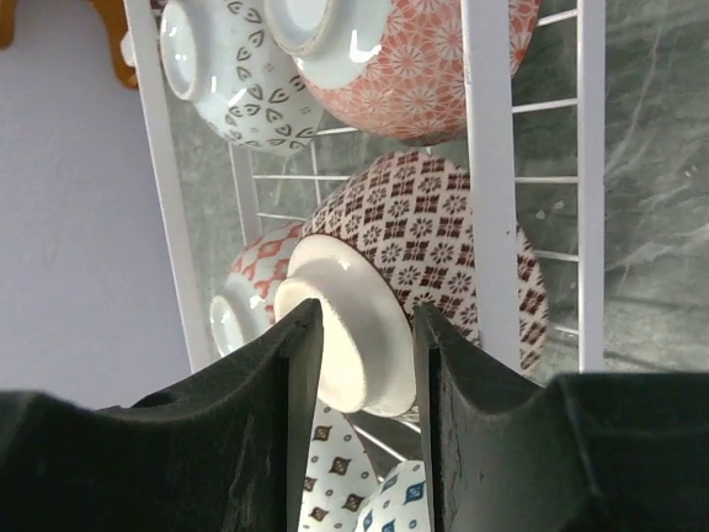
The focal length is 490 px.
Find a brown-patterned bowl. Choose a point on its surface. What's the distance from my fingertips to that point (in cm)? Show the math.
Where the fingertips would meet: pixel (375, 307), depth ≈ 14.9 cm
Brown-patterned bowl: pixel (383, 249), depth ≈ 16.3 cm
Ahead = object depth - fingertip depth = 16.3 - 14.9 = 1.4 cm
Right of the fingertips ≈ 0.2 cm
Down from the fingertips ≈ -1.8 cm
Total distance = √(ahead² + right² + down²) = √(1.4² + 0.2² + (-1.8)²) = 2.3 cm
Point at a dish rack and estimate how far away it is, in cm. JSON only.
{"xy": [484, 25], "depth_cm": 10.4}
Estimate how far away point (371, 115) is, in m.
0.180
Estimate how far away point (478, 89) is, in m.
0.106
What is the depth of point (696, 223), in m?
0.175
